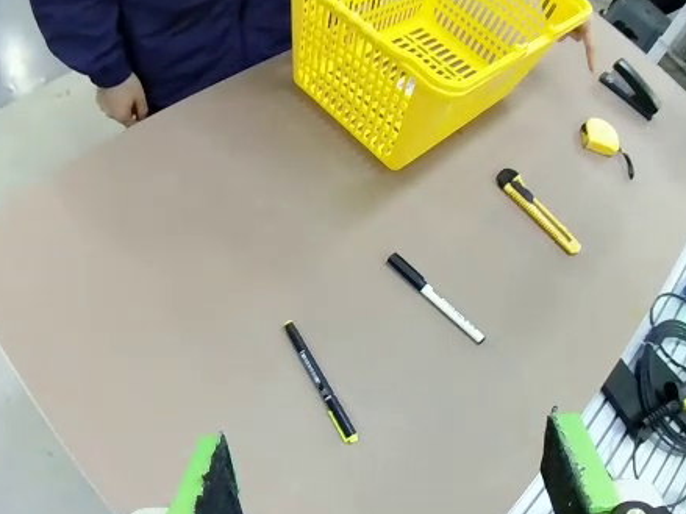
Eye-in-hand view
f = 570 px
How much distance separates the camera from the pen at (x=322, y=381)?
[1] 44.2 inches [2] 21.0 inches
2
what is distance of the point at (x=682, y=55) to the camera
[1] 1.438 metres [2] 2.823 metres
2
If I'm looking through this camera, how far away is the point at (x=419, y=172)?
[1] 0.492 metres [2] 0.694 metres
2
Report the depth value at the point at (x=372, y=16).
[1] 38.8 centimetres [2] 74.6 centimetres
2
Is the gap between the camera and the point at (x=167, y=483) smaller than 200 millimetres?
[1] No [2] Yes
1
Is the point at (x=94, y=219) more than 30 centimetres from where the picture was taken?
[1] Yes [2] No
1
